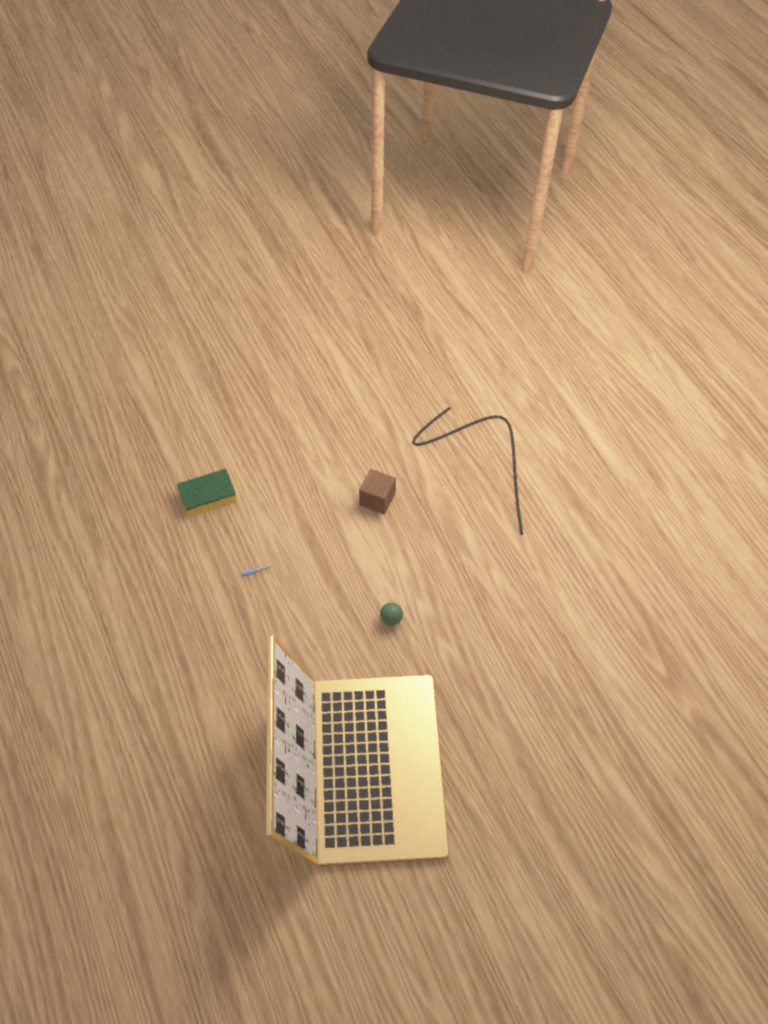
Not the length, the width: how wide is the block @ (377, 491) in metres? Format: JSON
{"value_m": 0.07}
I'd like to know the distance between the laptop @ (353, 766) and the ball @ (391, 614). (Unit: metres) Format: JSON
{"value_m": 0.28}
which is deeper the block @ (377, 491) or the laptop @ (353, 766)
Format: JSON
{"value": "block"}
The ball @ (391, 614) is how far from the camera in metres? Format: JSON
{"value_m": 1.72}
